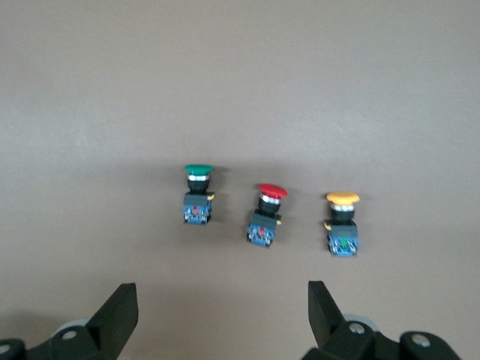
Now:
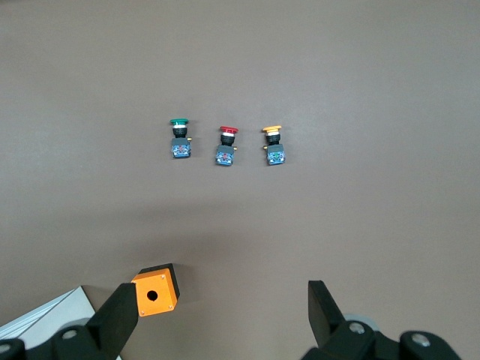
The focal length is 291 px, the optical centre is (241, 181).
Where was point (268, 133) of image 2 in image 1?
[336, 206]
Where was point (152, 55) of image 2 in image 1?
[170, 62]
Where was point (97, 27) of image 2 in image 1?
[97, 15]
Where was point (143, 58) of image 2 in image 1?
[156, 65]
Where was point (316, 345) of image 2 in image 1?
on the gripper
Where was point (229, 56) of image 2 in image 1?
[288, 73]
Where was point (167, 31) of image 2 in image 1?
[196, 28]
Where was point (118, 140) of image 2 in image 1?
[110, 182]
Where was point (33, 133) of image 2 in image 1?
[2, 159]
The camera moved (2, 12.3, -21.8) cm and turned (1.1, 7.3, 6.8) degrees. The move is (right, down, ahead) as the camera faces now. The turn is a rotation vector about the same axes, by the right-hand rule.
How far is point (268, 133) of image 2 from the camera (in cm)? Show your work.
In image 1: (336, 206)
Lens distortion: small
Without the rotation = (336, 206) rotated by (-1.1, -7.3, -6.8) degrees = (299, 202)
Shift in y = 202 − 133 = 69 px
Pixels from centre = 202 − 181 = 21 px
Depth = (focal length × move down − pixels from centre × move ahead) / shift = (291 × 12.3 − 21 × (-21.8)) / 69 = (3579.3 − (-457.8)) / 69 = 4037.1 / 69 = 58.5 cm
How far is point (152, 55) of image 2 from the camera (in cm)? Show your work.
In image 1: (170, 62)
Lens distortion: small
Without the rotation = (170, 62) rotated by (-1.1, -7.3, -6.8) degrees = (116, 75)
Shift in x = 116 − 152 = -36 px
Pixels from centre = 116 − 241 = -125 px
Depth = (focal length × move right − pixels from centre × move ahead) / shift = (291 × 2 − (-125) × (-21.8)) / (-36) = (582 − 2725) / (-36) = -2143 / (-36) = 59.5 cm
